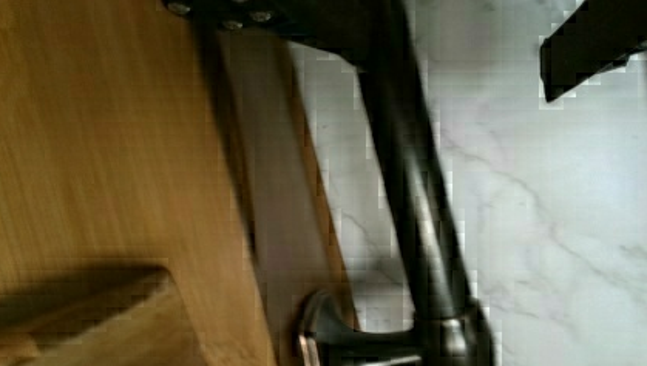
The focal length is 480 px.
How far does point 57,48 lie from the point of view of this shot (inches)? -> 5.1 inches
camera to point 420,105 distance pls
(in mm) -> 160 millimetres
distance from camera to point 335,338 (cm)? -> 16.7 centimetres
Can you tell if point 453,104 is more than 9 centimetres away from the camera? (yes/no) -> yes
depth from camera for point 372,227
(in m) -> 0.246 metres
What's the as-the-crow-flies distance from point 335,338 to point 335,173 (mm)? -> 99 millimetres
